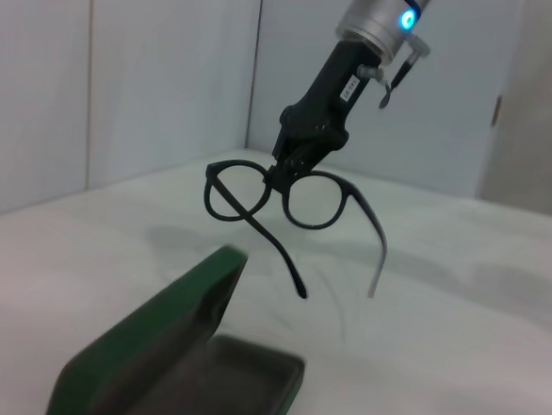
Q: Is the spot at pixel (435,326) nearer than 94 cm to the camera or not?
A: yep
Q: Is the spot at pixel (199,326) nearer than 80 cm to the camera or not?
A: yep
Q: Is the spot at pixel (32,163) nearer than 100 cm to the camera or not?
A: yep
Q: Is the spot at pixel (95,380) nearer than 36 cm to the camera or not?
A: yep
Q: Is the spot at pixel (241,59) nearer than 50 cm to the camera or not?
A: nope
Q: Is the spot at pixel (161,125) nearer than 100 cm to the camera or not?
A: yep
